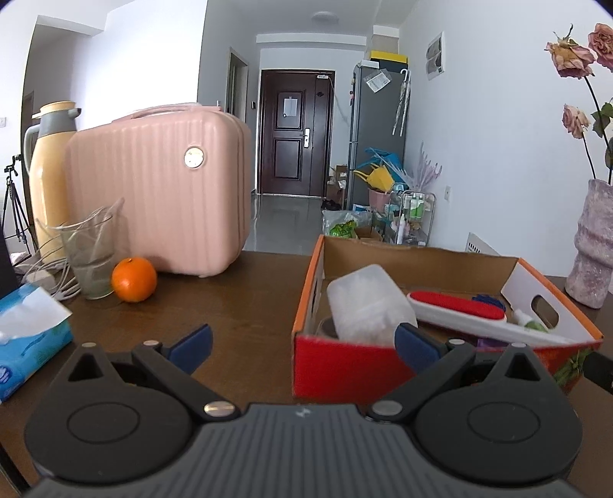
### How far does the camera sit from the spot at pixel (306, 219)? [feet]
11.5

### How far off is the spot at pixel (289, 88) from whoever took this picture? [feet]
13.2

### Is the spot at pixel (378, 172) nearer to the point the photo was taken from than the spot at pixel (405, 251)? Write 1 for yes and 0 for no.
0

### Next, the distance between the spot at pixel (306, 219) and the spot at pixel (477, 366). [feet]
11.4

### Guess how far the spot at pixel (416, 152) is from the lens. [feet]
7.5

